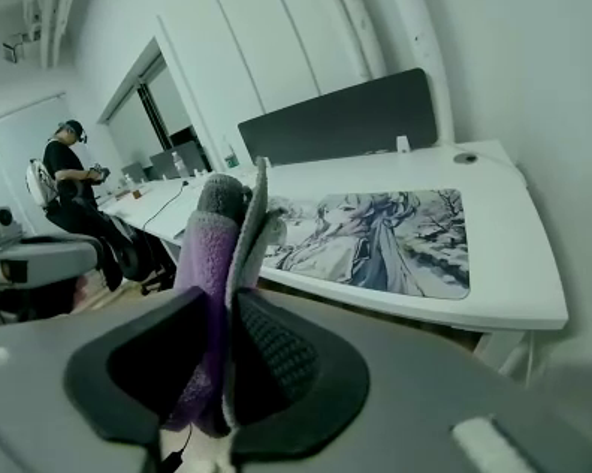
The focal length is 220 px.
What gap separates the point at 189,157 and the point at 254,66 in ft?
2.513

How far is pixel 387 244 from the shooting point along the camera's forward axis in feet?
1.477

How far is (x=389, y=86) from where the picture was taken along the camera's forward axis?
615mm

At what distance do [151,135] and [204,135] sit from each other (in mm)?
1076

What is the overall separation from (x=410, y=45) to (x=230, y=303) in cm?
83.3

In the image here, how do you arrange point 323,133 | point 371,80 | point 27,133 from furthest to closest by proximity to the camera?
1. point 27,133
2. point 323,133
3. point 371,80

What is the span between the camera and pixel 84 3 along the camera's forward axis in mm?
774

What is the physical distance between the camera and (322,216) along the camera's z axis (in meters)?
0.599

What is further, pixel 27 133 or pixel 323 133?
pixel 27 133

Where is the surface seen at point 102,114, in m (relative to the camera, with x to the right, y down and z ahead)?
(-2.317, -1.417, 1.801)

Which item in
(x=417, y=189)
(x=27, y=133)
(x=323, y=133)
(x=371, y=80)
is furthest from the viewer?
(x=27, y=133)

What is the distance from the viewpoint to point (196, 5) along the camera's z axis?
686 mm

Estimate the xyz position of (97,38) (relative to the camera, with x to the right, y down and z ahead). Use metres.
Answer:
(-1.768, -1.820, 1.029)

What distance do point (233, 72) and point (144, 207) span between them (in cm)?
97.5

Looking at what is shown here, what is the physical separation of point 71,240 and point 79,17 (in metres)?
3.084

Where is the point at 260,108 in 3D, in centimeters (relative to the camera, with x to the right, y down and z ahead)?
(-14.7, -62.5, 99.4)

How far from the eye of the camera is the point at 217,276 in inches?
4.12

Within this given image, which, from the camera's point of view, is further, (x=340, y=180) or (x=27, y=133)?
(x=27, y=133)

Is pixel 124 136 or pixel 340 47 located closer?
pixel 340 47

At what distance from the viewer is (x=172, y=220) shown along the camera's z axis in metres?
0.862

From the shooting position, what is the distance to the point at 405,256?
41.4cm

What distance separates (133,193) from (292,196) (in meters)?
1.446

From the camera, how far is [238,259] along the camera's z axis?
106 mm
